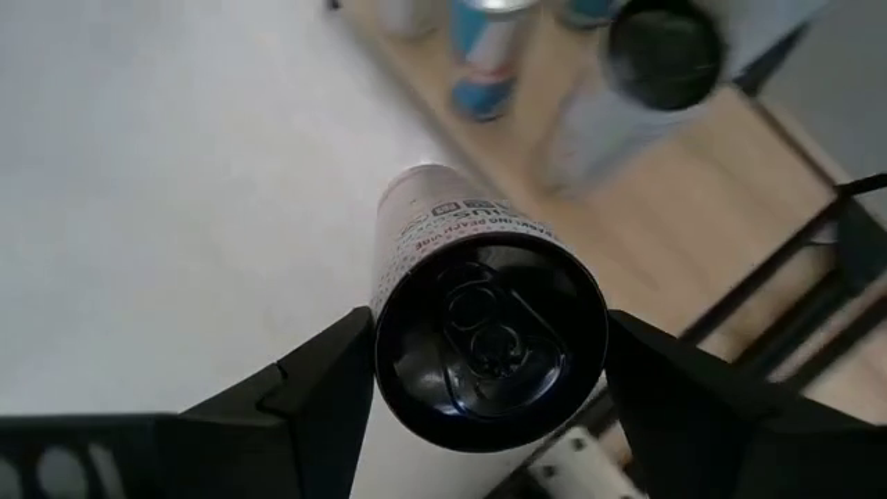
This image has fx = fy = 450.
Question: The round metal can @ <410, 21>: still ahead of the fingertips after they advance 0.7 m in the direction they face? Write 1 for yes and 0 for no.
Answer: 0

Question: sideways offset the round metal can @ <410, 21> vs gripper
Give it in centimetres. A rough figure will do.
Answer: 4 cm to the left

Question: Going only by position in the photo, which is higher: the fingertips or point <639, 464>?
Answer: the fingertips

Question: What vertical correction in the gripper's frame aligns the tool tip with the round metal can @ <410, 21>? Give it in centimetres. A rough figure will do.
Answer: 10 cm up

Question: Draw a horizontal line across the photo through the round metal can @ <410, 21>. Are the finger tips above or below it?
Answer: below

